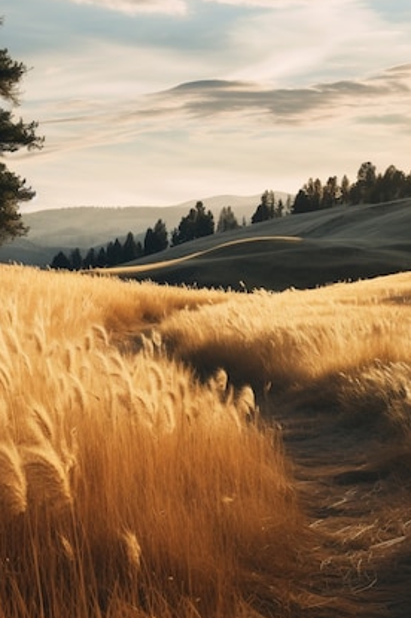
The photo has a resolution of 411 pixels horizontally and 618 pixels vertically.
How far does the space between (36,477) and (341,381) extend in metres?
5.96

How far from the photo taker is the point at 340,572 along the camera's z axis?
4218 millimetres

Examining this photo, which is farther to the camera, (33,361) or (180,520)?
(33,361)

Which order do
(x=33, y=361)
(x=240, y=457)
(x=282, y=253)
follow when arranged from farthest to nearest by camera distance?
(x=282, y=253) > (x=33, y=361) > (x=240, y=457)

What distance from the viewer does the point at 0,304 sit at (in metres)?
9.39

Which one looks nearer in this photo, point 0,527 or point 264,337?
point 0,527

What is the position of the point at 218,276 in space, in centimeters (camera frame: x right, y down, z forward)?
(87, -227, 6031)

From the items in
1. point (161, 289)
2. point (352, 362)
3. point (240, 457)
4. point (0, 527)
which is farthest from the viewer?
point (161, 289)

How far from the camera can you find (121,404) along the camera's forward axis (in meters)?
5.02

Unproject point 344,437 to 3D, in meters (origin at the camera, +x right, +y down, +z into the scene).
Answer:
(1.20, 1.10, 7.69)

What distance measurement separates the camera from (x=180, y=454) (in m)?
4.64

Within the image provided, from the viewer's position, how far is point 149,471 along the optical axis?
4137 mm

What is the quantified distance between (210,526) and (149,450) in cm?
67

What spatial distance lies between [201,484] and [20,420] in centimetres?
106

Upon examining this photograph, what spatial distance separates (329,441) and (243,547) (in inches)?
150

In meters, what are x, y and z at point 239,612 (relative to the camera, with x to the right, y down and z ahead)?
(0.12, 1.14, 3.37)

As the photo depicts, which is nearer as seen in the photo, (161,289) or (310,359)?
(310,359)

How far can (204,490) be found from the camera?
14.1 feet

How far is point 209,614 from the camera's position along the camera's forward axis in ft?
10.7

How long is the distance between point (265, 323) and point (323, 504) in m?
7.59

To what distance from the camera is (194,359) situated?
12035mm

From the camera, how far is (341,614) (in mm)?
3734

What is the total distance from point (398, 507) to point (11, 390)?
242cm
